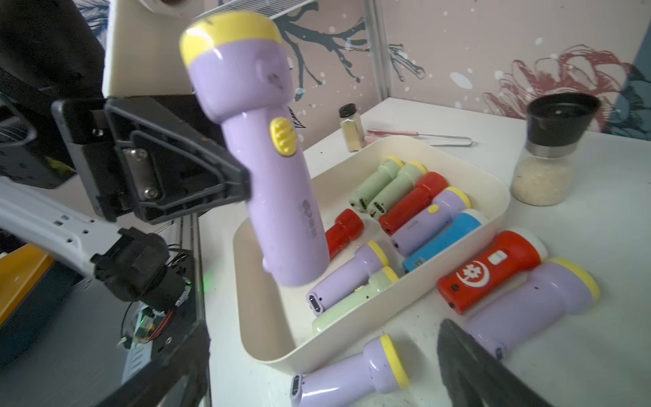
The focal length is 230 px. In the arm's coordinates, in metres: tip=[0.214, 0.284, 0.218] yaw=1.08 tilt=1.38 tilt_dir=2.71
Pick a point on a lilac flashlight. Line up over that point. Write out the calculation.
Lilac flashlight: at (234, 55)
Going straight down, the gripper lands: below the image
Offset right in the image ≈ -0.011 m
Offset up in the image ≈ 0.060 m
Image right, in the arm's axes = (cos(yaw), sin(yaw)) = (cos(1.08), sin(1.08)) = (0.471, 0.882)
Image up, in the arm's axes = (-sin(yaw), cos(yaw)) = (-0.882, 0.471)
Move = offset right * image right + offset up * image up = -0.011 * (0.471, 0.882) + 0.060 * (-0.882, 0.471) = (-0.058, 0.019) m
Goal = tip + move = (0.214, 0.284) + (-0.058, 0.019) = (0.156, 0.303) m
Length of the move = sqrt((-0.058)^2 + 0.019^2) = 0.061 m
Lined up before the move (within 0.02 m)? 0.061 >= 0.02, so no
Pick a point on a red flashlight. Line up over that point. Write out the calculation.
Red flashlight: at (516, 252)
Going straight down, the gripper lands: below the image
Offset right in the image ≈ 0.174 m
Offset up in the image ≈ 0.126 m
Image right, in the arm's axes = (cos(yaw), sin(yaw)) = (cos(1.08), sin(1.08)) = (0.471, 0.882)
Image up, in the arm's axes = (-sin(yaw), cos(yaw)) = (-0.882, 0.471)
Move = offset right * image right + offset up * image up = 0.174 * (0.471, 0.882) + 0.126 * (-0.882, 0.471) = (-0.029, 0.213) m
Goal = tip + move = (0.214, 0.284) + (-0.029, 0.213) = (0.185, 0.497) m
Length of the move = sqrt((-0.029)^2 + 0.213^2) = 0.215 m
Lined up before the move (within 0.02 m)? 0.215 >= 0.02, so no
